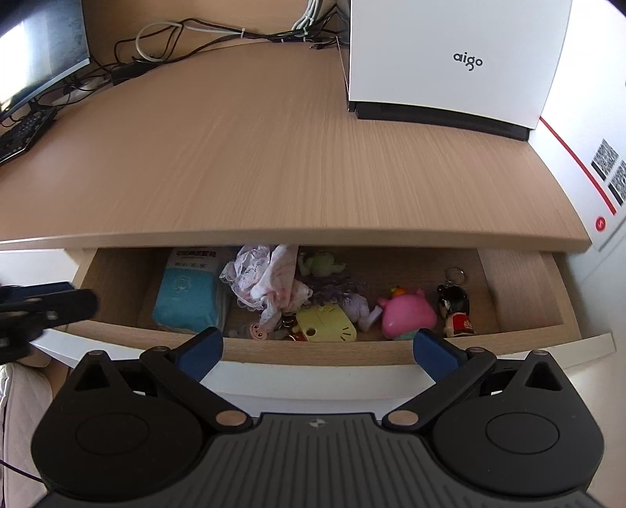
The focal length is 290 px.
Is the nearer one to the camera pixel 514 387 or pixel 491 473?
pixel 491 473

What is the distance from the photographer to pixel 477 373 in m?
0.072

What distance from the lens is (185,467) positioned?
0.133 ft

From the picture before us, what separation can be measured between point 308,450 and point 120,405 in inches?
1.77

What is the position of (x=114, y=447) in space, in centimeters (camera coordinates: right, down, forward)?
(-4.2, 3.6, 4.0)

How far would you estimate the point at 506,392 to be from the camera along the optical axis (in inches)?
2.31

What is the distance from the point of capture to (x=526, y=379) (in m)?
0.063

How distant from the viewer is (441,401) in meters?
0.061

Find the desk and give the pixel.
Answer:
[273,156]

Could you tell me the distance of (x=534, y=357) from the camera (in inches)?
2.90

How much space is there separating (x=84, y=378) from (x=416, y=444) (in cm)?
8.9

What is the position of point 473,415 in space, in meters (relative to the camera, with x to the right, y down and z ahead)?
(0.034, 0.033, 0.052)

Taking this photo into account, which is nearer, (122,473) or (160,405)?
(122,473)

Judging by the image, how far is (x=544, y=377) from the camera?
66mm

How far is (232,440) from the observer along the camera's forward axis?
4.9 centimetres

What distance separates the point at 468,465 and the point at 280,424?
39 millimetres

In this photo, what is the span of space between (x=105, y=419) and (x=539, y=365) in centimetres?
12.0
